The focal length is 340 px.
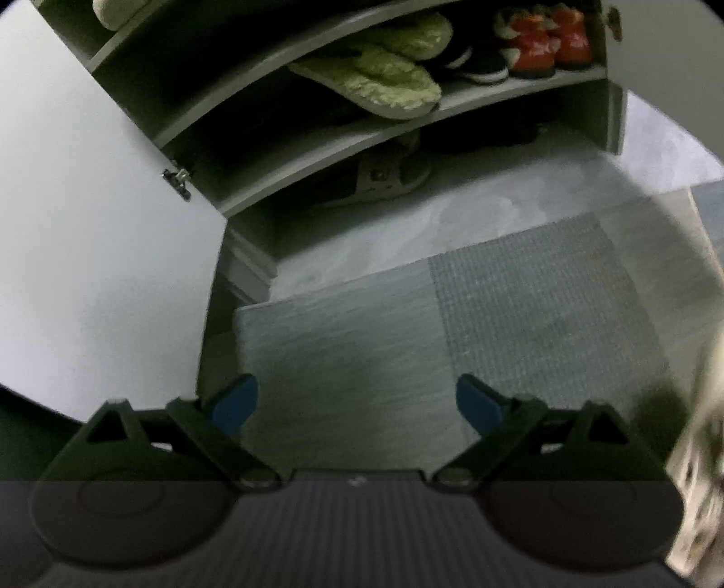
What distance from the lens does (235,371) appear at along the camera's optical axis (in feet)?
1.781

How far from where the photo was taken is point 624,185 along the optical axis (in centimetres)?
45.0

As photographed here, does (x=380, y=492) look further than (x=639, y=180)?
No

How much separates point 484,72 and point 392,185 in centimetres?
28.4

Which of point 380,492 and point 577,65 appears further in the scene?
point 577,65

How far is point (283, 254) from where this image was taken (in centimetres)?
68.2

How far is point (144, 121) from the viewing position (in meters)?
0.370

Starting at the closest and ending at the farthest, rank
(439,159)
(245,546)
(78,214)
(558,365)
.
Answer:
(245,546) < (78,214) < (558,365) < (439,159)

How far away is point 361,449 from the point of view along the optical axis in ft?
1.291

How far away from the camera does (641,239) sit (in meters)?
0.383

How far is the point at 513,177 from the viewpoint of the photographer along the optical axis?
55.2 centimetres

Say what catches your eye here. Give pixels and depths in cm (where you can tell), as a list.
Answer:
- open shoe cabinet (289, 149): 53.3 cm
- grey sneaker (388, 177): 62.7 cm
- white cabinet door (91, 203)
- grey mat (407, 326): 45.9 cm

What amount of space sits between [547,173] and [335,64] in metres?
0.419

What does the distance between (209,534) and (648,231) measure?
61.0 cm

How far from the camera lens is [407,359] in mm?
432

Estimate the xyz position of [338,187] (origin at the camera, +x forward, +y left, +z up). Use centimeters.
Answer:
(67.5, 5.0, 23.8)

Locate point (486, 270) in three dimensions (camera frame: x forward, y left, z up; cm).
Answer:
(46.0, -17.7, 4.4)

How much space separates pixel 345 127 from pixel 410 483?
547mm
